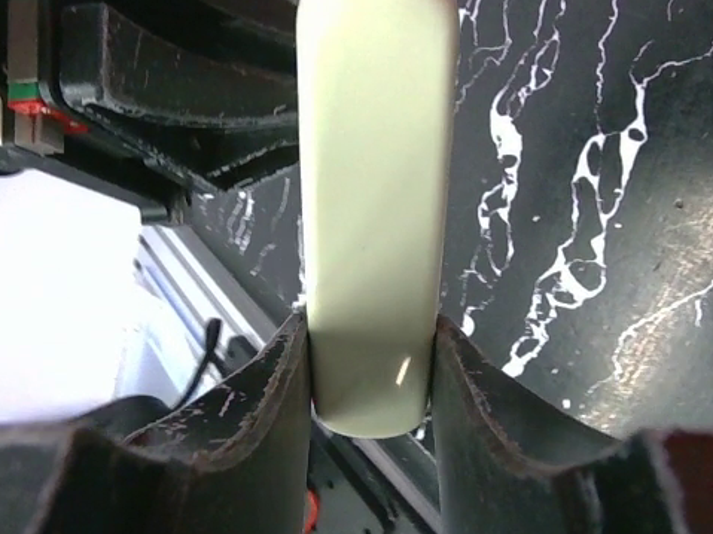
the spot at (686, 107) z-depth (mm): 217
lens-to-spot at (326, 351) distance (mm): 128
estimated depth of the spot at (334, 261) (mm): 119
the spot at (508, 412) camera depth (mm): 84
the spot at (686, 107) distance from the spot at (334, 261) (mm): 175
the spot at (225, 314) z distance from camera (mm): 487
